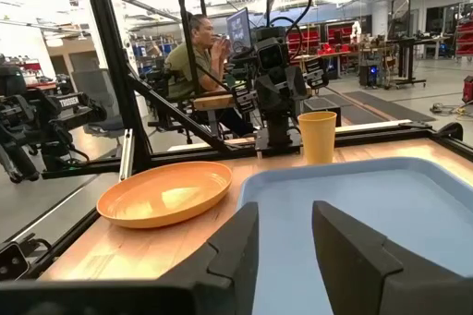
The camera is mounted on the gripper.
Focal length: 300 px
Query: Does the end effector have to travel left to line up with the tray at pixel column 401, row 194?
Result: No
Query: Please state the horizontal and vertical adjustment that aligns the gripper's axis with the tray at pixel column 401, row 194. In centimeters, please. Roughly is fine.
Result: You'd move 22 centimeters to the right and 16 centimeters down.
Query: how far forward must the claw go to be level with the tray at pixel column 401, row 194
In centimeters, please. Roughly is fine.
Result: The tray at pixel column 401, row 194 is 35 centimeters ahead.
